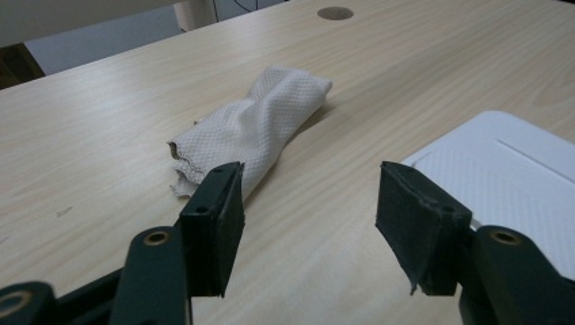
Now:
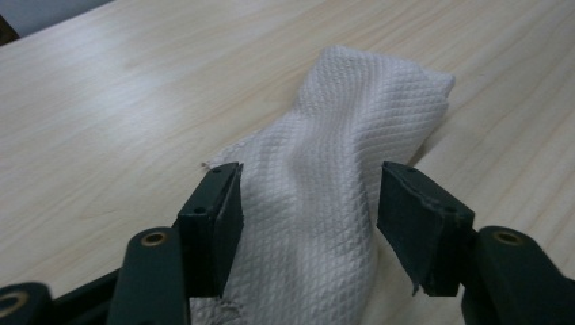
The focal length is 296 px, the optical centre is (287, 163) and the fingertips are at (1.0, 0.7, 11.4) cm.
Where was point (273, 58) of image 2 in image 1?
[241, 77]
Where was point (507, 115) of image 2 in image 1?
[369, 106]
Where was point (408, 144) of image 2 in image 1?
[303, 113]
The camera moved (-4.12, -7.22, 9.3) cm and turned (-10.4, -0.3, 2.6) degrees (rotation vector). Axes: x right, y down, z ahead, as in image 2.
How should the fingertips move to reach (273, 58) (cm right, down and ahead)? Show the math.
Same point in image 1: (241, 77)
Lens distortion: small
Corrected for the turn = (241, 77) rotated by (10.4, 0.3, -2.6) degrees = (234, 17)
Parallax in y = 17 − 58 = -41 px
Pixels from centre = 17 − 163 = -146 px
Depth = (focal length × move down − pixels from centre × move ahead) / parallax = (296 × (-7.22) − (-146) × 9.3) / (-41) = (-2137.12 − (-1357.8)) / (-41) = -779.32 / (-41) = 19.0 cm
Right of the camera = (x − centre x) × depth / focal length = (273 − 287) × 19.0 / 296 = -0.9 cm
Down from the camera = (y − centre y) × depth / focal length = (58 − 163) × 19.0 / 296 = -6.7 cm
From the fingertips = (right, down, depth) − fingertips = (-0.9, -6.7, 19.0) − (1.0, 0.7, 11.4) = (-1.9, -7.4, 7.6) cm
Is that point where the fingertips would close? no
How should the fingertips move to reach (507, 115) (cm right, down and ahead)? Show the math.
Same point in image 1: (369, 106)
Lens distortion: small
Corrected for the turn = (369, 106) rotated by (10.4, 0.3, -2.6) degrees = (371, 43)
Parallax in x = 371 − 507 = -136 px
Pixels from centre = 371 − 287 = 84 px
Depth = (focal length × move right − pixels from centre × move ahead) / parallax = (296 × (-4.12) − 84 × 9.3) / (-136) = (-1219.52 − 781.2) / (-136) = -2000.72 / (-136) = 14.7 cm
Right of the camera ≈ 11.1 cm
Down from the camera ≈ -2.4 cm
From the fingertips = (right, down, depth) − fingertips = (11.1, -2.4, 14.7) − (1.0, 0.7, 11.4) = (10.1, -3.1, 3.3) cm
Is that point where the fingertips would close? no
